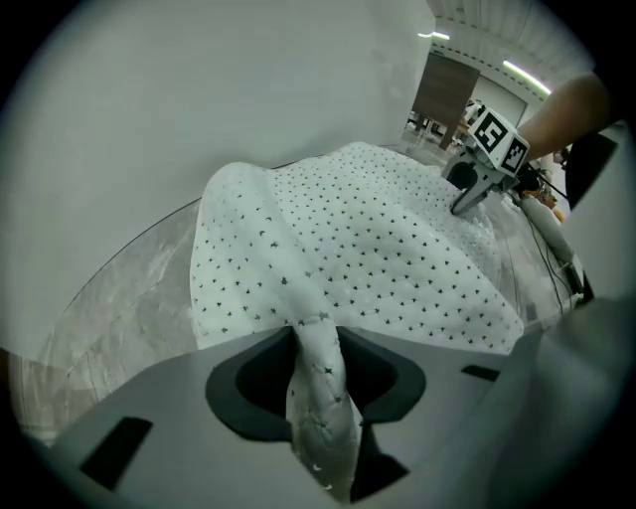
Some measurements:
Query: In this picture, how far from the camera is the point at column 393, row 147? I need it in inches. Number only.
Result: 17.8
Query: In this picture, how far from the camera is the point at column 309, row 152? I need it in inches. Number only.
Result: 11.2
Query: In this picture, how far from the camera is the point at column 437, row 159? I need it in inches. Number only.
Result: 20.1
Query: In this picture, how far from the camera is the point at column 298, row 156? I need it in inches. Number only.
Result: 10.8
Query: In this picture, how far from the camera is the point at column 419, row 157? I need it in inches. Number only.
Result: 17.7
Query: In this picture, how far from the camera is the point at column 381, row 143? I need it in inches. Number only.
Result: 17.3
